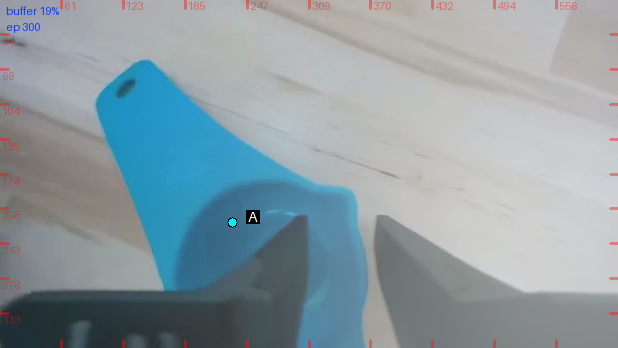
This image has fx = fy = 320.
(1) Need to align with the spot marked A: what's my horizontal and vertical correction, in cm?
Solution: left: 3.8cm, up: 0.3cm
